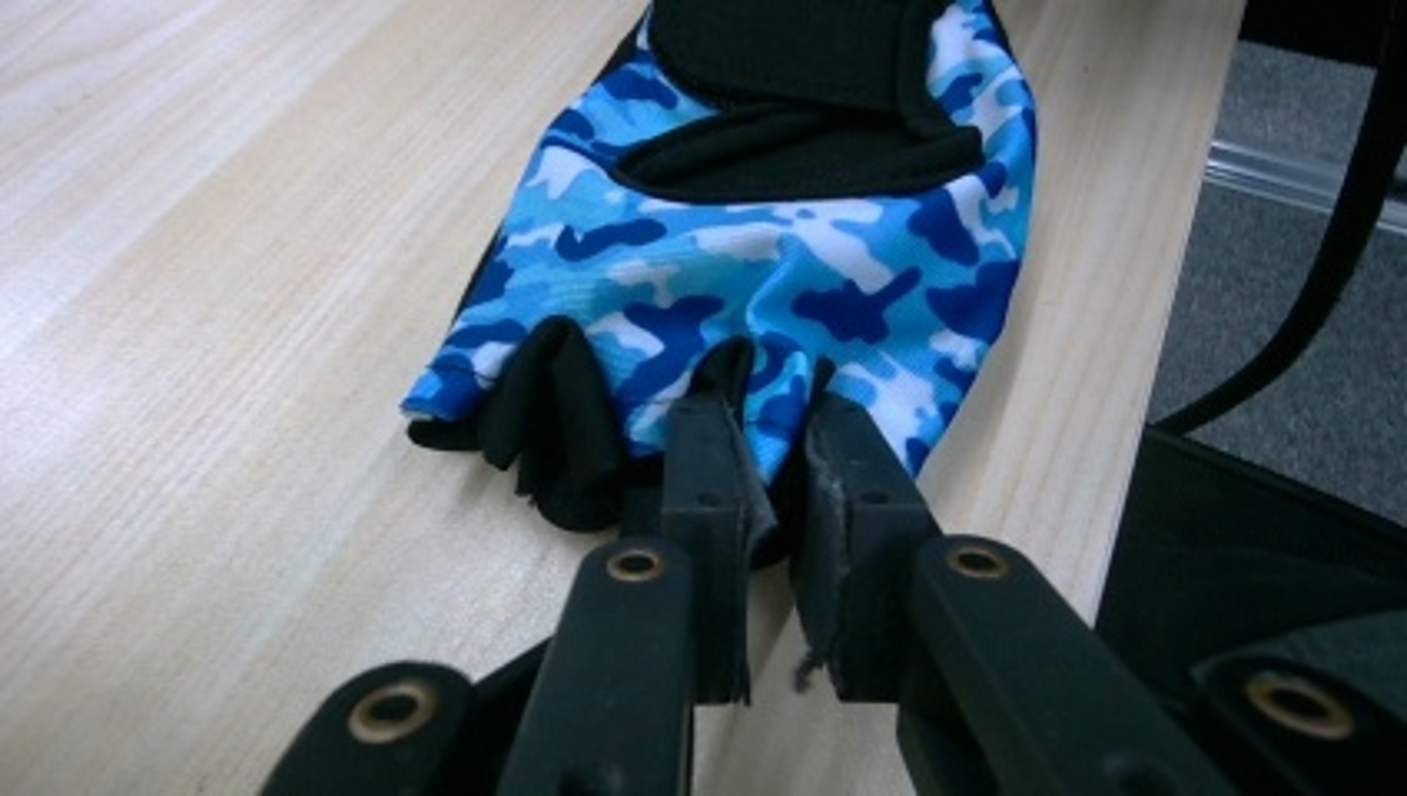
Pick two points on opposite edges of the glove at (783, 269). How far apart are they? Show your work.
True size ≈ 7.3 cm
Edge pixels: (543, 143), (975, 370)
Size in the image = √((975 - 543)² + (370 - 143)²) = 488 px
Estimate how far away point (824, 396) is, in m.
0.091
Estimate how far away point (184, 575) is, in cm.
11.2
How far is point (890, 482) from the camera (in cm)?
7.5
